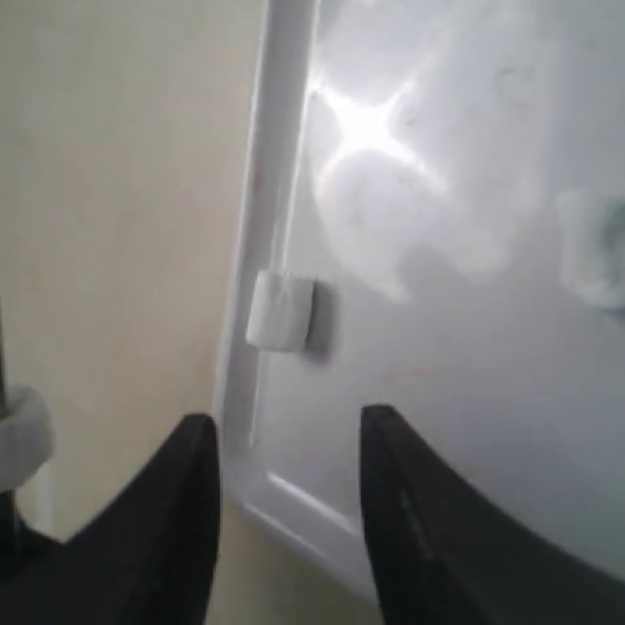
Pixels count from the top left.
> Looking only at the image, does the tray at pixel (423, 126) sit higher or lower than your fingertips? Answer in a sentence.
The tray at pixel (423, 126) is higher in the image.
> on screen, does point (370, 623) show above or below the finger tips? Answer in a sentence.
In the frame, point (370, 623) is below the finger tips.
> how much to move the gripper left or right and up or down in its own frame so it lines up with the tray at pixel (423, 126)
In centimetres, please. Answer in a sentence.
Go 4.1 centimetres right and 5.1 centimetres up.
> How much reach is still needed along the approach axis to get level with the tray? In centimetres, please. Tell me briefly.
Roughly 9.3 centimetres ahead of the tips.
